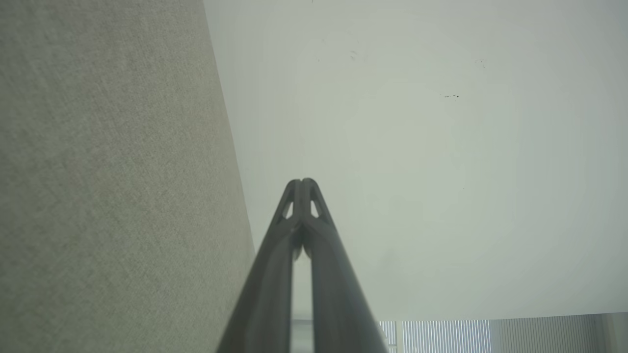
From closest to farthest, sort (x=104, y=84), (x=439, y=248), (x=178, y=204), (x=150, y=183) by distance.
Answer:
(x=104, y=84)
(x=150, y=183)
(x=178, y=204)
(x=439, y=248)

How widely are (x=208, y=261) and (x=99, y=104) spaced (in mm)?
223

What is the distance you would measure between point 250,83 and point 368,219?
1.888 feet

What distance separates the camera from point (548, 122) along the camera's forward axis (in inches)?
25.12

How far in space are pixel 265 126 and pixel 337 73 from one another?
0.754ft

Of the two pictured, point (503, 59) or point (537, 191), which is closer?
point (503, 59)

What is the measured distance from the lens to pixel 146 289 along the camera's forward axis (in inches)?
7.71

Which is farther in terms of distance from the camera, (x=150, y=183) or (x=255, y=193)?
(x=255, y=193)

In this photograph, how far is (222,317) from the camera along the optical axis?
347 millimetres

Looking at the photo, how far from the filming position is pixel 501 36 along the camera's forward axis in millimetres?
524

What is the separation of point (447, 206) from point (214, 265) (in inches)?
29.97

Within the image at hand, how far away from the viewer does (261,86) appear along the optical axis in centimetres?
58.3

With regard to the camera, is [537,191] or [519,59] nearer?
[519,59]

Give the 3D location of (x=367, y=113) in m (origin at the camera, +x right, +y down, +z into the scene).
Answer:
(0.143, -0.144, 0.624)

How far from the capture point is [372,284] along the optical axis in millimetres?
1045

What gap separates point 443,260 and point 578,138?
1.921 feet

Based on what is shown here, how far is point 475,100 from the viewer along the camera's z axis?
609 mm

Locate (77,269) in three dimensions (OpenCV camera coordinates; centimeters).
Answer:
(-14.3, 6.2, 13.8)

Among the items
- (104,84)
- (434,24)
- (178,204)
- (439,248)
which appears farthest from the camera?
(439,248)

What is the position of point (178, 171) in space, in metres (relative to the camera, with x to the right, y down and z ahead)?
(-0.137, 0.003, 0.242)

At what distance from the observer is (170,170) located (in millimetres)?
227

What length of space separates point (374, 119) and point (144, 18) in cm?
53.6

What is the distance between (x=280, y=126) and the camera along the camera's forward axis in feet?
2.101
